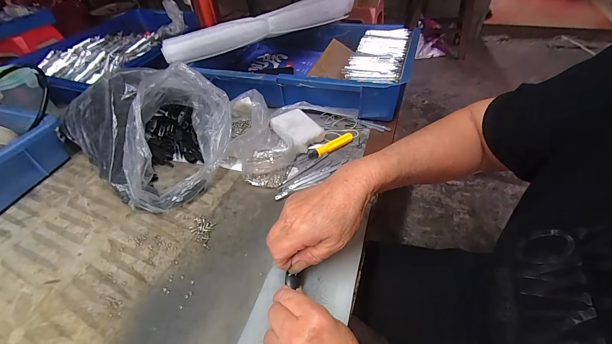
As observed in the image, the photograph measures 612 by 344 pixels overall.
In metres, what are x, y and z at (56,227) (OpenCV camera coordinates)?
(-0.339, 0.076, 0.373)

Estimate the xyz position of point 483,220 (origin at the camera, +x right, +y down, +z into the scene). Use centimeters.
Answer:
(68.9, 18.9, 106.5)

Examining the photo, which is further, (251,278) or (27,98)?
(27,98)

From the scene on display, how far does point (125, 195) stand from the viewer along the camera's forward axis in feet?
1.266

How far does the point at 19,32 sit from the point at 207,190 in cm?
166.2

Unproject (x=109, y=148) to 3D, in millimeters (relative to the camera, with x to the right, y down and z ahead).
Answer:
(-285, -34, 398)

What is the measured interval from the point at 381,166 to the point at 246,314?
20.5 centimetres

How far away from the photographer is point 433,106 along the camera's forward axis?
1.510 m

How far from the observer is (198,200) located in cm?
39.4

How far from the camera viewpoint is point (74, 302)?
0.302m

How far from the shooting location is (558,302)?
7.56 inches

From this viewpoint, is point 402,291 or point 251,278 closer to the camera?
point 251,278

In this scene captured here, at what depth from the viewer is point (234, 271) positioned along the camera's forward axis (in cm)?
31.6

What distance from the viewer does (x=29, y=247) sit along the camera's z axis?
352mm

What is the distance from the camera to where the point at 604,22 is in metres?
1.822

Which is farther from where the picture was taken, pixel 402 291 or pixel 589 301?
pixel 402 291

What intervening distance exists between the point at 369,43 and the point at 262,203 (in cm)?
39.5

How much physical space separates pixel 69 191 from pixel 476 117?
570 millimetres

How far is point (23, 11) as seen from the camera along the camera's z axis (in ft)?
4.279

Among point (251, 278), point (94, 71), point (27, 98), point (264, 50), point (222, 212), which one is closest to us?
point (251, 278)

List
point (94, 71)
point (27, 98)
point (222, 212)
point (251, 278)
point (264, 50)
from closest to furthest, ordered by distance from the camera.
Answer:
point (251, 278) → point (222, 212) → point (27, 98) → point (94, 71) → point (264, 50)

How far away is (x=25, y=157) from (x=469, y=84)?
6.149 feet

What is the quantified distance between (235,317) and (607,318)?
0.286 metres
